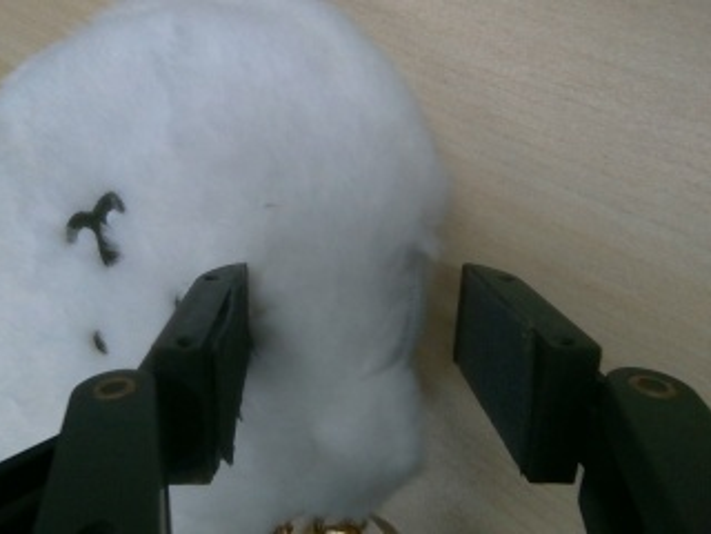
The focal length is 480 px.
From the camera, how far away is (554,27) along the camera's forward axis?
0.107 m

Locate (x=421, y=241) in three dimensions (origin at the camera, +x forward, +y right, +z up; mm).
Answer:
(102, 13, 5)

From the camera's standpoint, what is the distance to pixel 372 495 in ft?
0.370

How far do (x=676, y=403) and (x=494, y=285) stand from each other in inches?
1.21

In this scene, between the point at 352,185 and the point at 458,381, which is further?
the point at 458,381

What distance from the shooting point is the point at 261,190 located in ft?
0.334

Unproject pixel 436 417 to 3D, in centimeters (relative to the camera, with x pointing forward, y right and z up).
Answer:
(12.7, 2.1, -3.9)

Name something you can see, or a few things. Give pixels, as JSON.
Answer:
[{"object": "plush", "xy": [174, 167]}]

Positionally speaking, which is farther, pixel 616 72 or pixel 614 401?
pixel 616 72

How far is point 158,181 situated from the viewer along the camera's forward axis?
11.3 centimetres

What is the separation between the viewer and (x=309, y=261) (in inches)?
3.89

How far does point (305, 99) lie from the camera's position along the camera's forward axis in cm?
9.8

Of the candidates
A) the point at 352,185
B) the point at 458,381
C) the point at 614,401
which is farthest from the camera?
the point at 458,381

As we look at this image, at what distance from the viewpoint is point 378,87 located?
0.101m

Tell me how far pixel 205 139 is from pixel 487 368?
7.8 cm

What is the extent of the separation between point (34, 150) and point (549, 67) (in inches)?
5.20

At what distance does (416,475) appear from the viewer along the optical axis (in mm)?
127

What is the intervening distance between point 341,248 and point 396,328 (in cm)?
2.0
